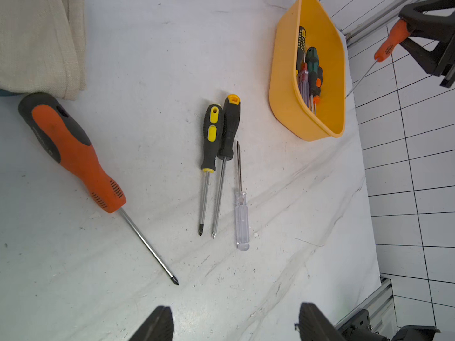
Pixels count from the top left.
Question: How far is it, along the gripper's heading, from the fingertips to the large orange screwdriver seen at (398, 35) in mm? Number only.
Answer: 274

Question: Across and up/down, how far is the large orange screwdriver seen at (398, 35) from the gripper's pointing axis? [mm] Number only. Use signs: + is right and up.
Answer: [+223, +133]

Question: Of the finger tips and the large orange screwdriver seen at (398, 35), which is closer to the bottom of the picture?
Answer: the finger tips

